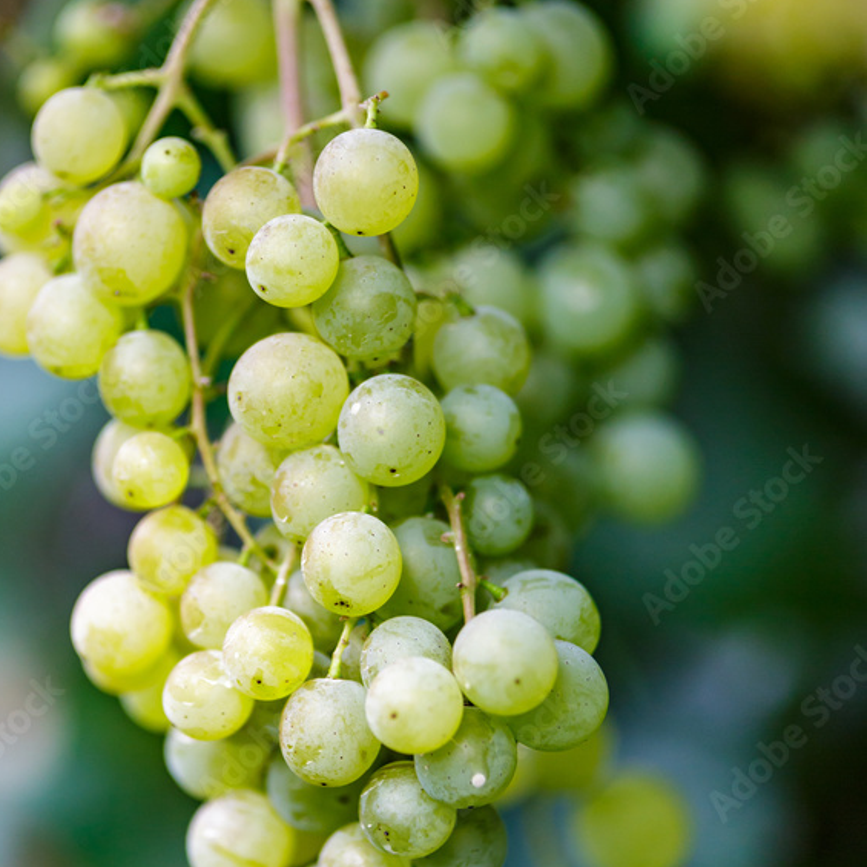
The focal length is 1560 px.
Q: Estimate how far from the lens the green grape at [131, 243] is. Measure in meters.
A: Roughly 0.203 meters.
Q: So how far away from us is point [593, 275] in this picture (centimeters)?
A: 26.1 centimeters.
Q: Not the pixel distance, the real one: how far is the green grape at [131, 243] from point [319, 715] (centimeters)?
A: It's about 6.6 centimeters.
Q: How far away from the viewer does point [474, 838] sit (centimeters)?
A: About 19.5 centimeters from the camera.
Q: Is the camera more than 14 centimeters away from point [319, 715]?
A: Yes.
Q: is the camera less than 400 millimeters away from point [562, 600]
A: Yes.
